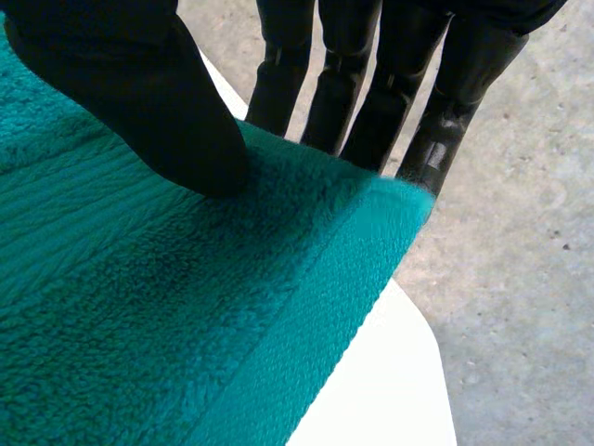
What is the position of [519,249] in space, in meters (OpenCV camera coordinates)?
(0.305, 0.040, 0.491)

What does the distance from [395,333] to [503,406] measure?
11.41 inches

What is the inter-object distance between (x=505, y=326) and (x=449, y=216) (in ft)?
0.609

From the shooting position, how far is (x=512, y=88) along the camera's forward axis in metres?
0.441

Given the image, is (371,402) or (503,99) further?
(503,99)

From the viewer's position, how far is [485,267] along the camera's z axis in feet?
1.670

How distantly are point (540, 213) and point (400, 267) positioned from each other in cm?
19.4

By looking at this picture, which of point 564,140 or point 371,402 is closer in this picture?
point 371,402

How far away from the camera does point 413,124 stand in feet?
1.577

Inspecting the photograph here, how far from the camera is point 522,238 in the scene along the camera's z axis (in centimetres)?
48.7

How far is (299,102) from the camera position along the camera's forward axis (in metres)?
0.509

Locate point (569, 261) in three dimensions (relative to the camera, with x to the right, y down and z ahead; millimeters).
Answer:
(365, 55, 480)

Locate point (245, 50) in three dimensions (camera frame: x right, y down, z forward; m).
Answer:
(-0.067, -0.236, 0.508)

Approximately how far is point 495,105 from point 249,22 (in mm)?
339

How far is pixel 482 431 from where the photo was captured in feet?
1.905

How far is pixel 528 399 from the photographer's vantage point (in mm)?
547

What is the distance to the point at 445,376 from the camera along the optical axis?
0.569 meters

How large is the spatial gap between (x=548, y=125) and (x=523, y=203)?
3.88 inches

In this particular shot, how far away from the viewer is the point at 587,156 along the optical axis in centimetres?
44.2

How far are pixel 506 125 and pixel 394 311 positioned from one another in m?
0.273

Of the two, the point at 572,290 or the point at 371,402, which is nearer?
the point at 371,402
